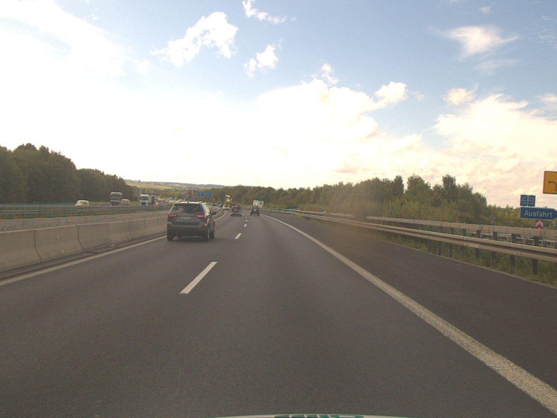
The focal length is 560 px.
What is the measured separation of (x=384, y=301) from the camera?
9513 millimetres

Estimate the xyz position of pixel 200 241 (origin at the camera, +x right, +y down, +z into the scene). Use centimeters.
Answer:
(-343, 138, 2487)

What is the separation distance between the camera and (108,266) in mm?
14497

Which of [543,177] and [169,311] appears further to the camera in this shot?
[543,177]

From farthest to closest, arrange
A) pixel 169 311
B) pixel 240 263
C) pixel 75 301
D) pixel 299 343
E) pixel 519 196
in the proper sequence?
pixel 519 196, pixel 240 263, pixel 75 301, pixel 169 311, pixel 299 343

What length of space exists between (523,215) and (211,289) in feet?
138

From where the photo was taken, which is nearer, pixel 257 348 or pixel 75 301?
pixel 257 348

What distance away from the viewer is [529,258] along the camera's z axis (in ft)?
51.5

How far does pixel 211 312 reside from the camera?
8.47 meters

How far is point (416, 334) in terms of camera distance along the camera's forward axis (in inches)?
275

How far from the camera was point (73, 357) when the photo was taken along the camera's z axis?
5858 mm

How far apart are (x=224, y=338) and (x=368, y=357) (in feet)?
5.75

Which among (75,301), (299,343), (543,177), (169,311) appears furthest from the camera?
(543,177)

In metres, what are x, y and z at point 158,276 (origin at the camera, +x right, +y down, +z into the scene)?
(-2.69, 1.44, 12.63)

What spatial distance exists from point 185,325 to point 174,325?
148 millimetres

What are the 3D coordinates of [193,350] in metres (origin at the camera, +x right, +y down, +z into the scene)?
(-0.93, 1.47, 6.15)

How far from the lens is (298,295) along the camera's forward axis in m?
10.0

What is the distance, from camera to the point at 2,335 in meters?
6.75

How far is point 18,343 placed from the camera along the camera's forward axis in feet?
20.8

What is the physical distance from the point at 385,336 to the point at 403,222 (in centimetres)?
2257

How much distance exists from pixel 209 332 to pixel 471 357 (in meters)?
3.14

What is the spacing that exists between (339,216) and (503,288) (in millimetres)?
40648

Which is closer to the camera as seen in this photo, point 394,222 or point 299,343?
point 299,343
